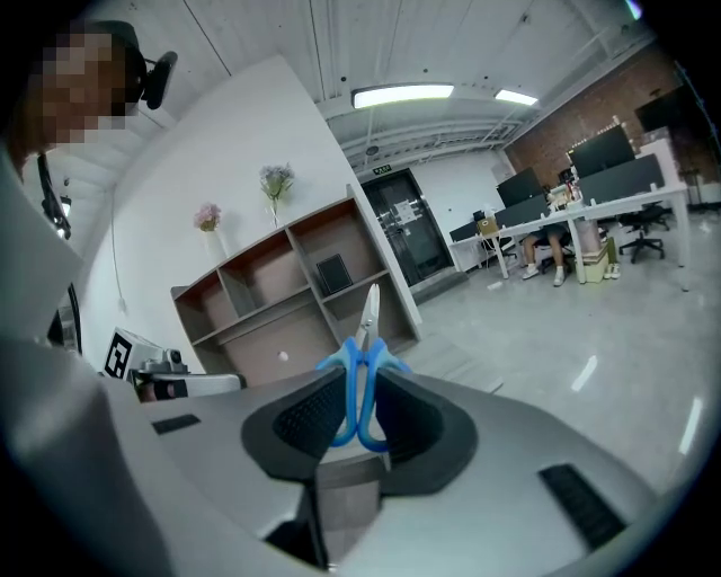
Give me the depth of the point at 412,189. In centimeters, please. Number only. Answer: 272
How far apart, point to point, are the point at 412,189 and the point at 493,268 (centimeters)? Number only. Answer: 194
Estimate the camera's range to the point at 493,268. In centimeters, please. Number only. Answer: 235
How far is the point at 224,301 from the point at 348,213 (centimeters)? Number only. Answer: 60
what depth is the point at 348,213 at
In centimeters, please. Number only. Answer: 57
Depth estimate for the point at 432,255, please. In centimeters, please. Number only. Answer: 284
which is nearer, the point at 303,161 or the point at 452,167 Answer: point at 303,161
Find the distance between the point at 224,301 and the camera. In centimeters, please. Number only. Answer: 58
